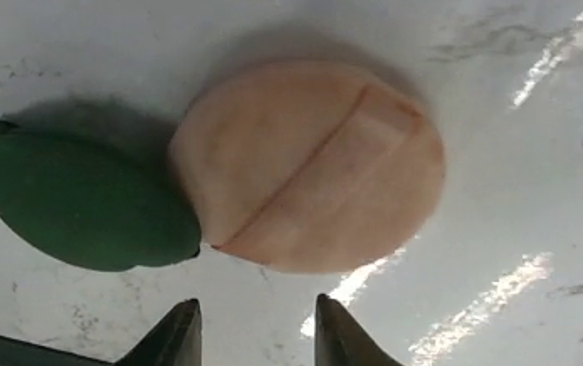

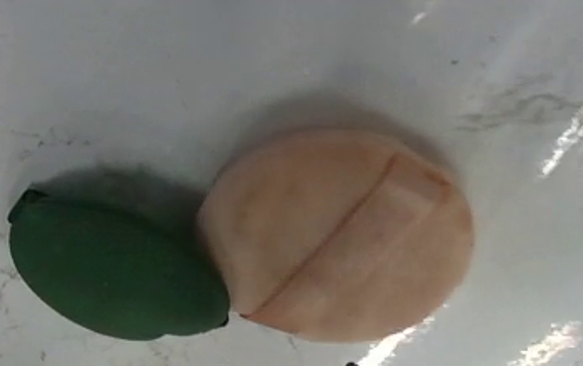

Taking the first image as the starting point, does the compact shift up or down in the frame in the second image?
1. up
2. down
2
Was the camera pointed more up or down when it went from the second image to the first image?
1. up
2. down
2
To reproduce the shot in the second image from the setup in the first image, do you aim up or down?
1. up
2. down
1
